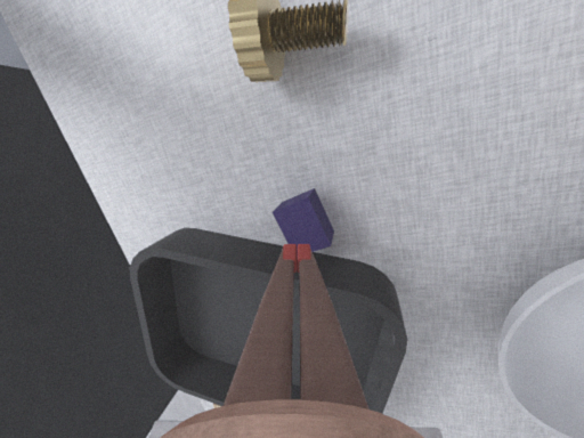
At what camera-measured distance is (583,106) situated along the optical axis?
0.423 ft

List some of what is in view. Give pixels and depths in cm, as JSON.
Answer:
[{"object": "block", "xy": [305, 221], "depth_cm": 16.6}, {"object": "bolt", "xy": [282, 32], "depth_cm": 12.5}, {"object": "tray", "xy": [224, 307], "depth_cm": 25.2}]

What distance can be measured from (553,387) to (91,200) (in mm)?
723

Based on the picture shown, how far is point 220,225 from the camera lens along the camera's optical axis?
0.717ft

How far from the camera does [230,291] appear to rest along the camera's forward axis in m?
0.241

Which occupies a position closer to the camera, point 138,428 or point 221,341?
point 221,341

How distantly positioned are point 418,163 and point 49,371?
25.01 inches

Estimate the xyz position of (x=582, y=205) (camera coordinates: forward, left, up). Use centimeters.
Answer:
(14.5, -17.8, 0.8)

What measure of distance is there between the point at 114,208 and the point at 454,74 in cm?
30.7

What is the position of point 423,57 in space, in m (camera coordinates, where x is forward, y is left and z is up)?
(0.139, -0.077, 0.095)

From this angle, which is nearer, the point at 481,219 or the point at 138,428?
the point at 481,219

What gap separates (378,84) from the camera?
14.9cm

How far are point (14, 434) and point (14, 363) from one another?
4.05 inches

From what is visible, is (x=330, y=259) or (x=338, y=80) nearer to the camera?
(x=338, y=80)

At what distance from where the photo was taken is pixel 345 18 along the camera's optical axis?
115mm

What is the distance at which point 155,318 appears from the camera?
241 millimetres

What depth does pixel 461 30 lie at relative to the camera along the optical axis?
13.0 centimetres

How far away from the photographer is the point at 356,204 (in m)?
0.180
